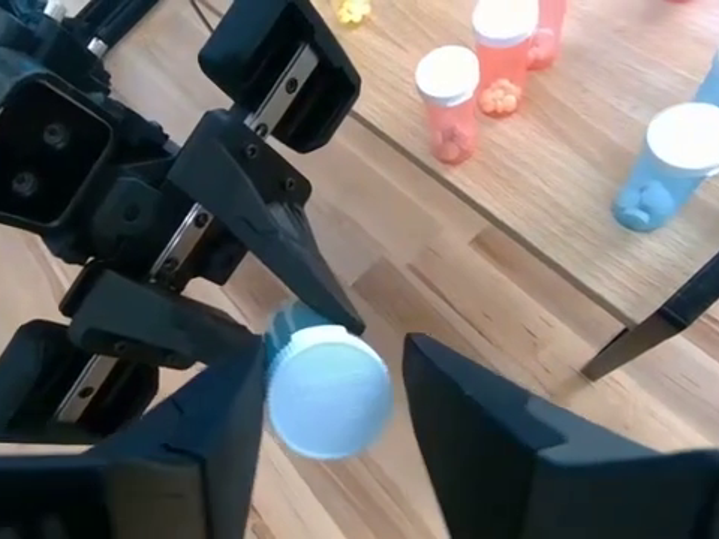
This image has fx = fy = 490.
Question: Does the hand's line of travel pass the pink bottle located at column 447, row 69 at a distance of 3.8cm or less?
Answer: No.

Question: In which lateral direction, left or right, does the pale blue bottle located at column 694, row 134 sit relative to the gripper?
Answer: Right.

Question: How much do I need to move up or down, in my own frame, to center the gripper on the pale blue bottle located at column 694, row 134?
Answer: Up 4.1cm.

Question: how far in front of the tool tip is the pink bottle located at column 447, row 69, along the approach
Answer: 12.9cm.

Question: How far to go forward till I'm level with the pale blue bottle located at column 694, row 134?
Answer: 7.8cm.

